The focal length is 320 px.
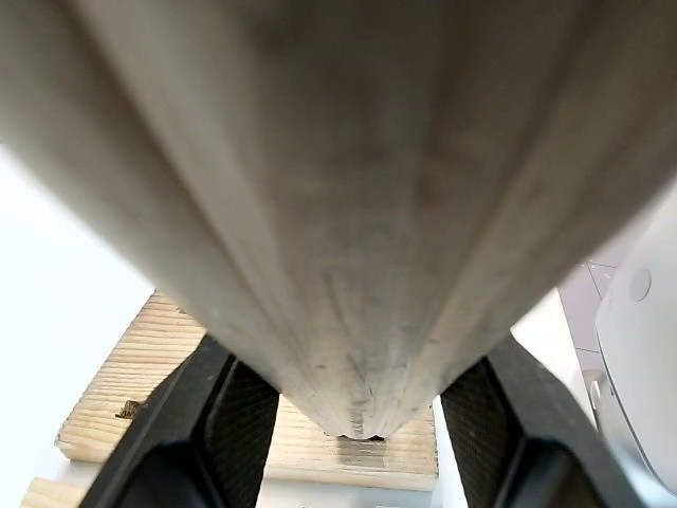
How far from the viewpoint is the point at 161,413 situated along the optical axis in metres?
0.06

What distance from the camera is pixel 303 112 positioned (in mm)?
30

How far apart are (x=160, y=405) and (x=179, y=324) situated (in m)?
0.23

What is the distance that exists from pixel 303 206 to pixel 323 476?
208mm

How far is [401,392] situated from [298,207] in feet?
0.18

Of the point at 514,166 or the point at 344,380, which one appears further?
the point at 344,380

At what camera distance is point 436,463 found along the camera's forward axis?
0.20m

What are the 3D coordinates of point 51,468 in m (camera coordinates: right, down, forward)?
(-0.196, 0.129, 0.209)

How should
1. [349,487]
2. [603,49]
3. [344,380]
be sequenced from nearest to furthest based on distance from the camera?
[603,49] < [344,380] < [349,487]

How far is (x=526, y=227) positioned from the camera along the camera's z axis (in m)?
0.04

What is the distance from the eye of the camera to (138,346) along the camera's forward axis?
0.825 feet

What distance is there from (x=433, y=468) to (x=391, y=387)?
0.524 feet

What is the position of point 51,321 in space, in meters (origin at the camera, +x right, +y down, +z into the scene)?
(-0.275, 0.044, 0.297)

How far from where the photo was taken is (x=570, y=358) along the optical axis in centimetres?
28.0

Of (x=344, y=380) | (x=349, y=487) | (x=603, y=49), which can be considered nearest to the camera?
(x=603, y=49)

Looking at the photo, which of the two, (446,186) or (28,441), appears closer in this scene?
(446,186)

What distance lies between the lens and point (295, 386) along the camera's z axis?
2.89 inches

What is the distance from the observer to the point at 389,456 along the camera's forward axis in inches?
7.74

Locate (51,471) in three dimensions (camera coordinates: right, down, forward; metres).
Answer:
(-0.195, 0.131, 0.208)

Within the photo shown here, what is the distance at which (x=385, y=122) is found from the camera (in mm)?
30

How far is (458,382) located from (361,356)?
0.03 metres

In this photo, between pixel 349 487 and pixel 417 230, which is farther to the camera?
pixel 349 487
